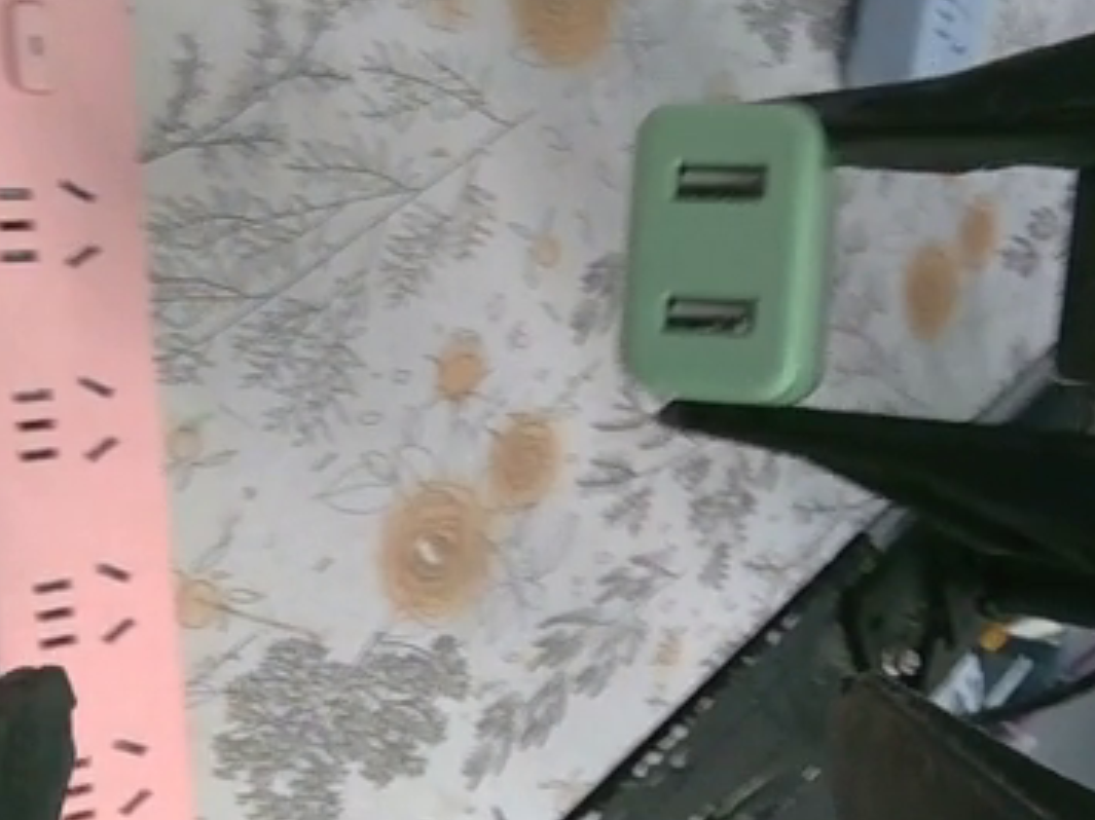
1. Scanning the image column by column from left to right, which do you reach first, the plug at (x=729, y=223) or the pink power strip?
The pink power strip
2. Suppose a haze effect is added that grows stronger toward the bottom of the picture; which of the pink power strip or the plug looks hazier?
The plug
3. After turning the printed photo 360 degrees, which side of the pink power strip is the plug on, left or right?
Right
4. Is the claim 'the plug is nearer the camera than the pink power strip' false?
No
